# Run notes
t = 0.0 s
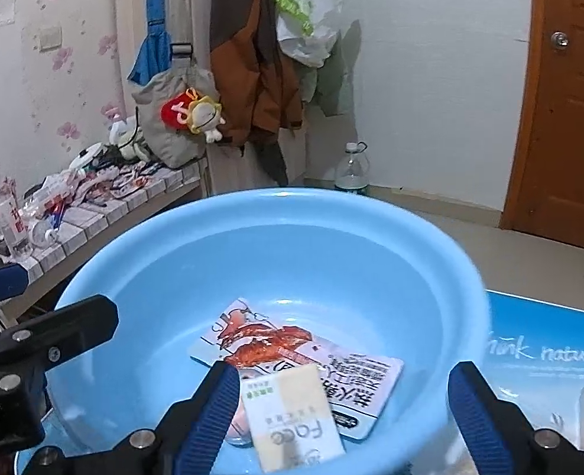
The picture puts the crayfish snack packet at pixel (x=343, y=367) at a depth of 24 cm.
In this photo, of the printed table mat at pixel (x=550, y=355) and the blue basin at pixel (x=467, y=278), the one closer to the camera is the blue basin.
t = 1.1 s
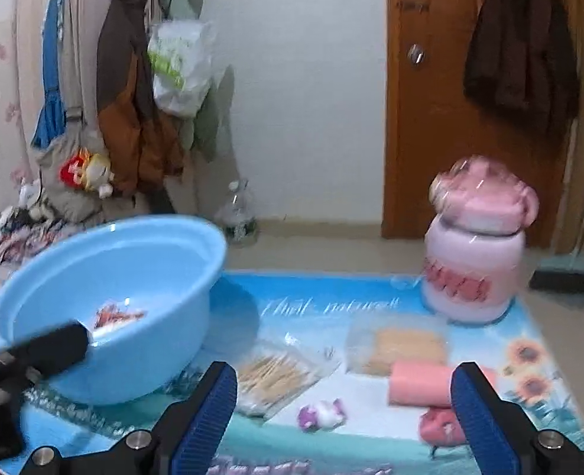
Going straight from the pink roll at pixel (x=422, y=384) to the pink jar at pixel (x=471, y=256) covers 14 cm.
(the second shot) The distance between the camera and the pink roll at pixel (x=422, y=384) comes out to 25 cm.
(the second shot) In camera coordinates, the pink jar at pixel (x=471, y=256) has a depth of 31 cm.
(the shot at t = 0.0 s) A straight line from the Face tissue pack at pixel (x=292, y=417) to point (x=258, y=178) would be 133 cm long.
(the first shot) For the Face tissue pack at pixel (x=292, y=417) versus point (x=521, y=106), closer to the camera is the Face tissue pack at pixel (x=292, y=417).
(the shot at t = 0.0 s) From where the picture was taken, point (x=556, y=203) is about 128 cm away.
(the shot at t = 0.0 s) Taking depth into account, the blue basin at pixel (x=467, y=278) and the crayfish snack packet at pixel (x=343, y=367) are 11 cm apart.
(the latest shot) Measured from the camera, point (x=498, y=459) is 6 cm away.
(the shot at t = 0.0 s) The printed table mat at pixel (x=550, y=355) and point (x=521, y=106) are 136 cm apart.
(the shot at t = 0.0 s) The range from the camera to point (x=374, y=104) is 154 cm.
